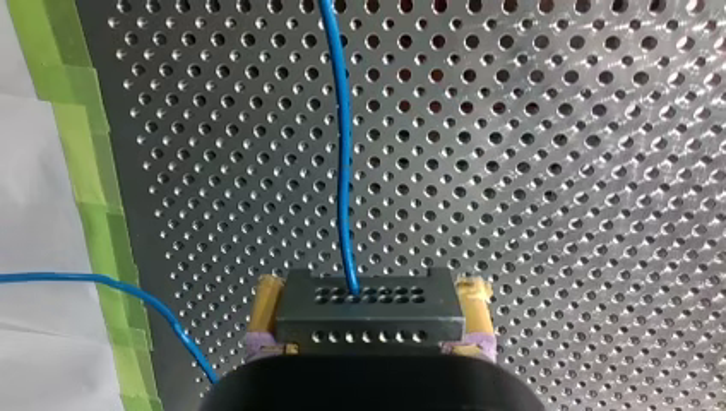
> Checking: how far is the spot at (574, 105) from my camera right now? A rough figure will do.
13 inches
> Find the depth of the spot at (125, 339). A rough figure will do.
19 inches
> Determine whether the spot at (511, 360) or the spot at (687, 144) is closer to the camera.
the spot at (687, 144)
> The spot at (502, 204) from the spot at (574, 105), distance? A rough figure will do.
3 inches
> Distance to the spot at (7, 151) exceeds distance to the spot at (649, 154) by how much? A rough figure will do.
3 inches
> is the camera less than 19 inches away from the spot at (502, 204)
yep
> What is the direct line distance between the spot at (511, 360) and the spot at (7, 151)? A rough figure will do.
17 inches
